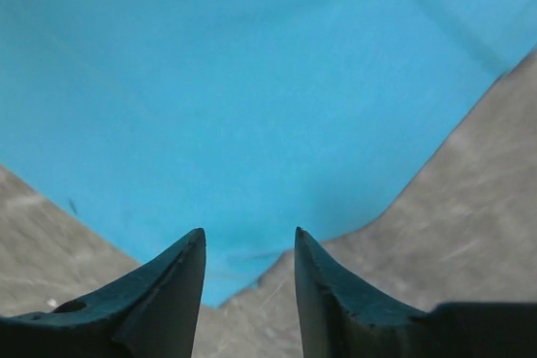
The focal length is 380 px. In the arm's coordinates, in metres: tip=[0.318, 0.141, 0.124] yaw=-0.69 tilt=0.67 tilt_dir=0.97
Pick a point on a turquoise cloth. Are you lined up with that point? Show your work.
Turquoise cloth: at (244, 101)
Going straight down, the gripper lands at: (266, 184)
Offset right in the image: about -0.015 m
Offset up in the image: about 0.055 m
Image right, in the arm's axes = (cos(yaw), sin(yaw)) = (cos(-0.69), sin(-0.69)) = (0.771, -0.637)
Image up, in the arm's axes = (-sin(yaw), cos(yaw)) = (0.637, 0.771)
Move = offset right * image right + offset up * image up = -0.015 * (0.771, -0.637) + 0.055 * (0.637, 0.771) = (0.023, 0.052) m
Goal = tip + move = (0.318, 0.141) + (0.023, 0.052) = (0.341, 0.193) m
Distance to move = sqrt(0.023^2 + 0.052^2) = 0.057 m
Lined up (within 0.02 m)? 0.057 >= 0.02, so no
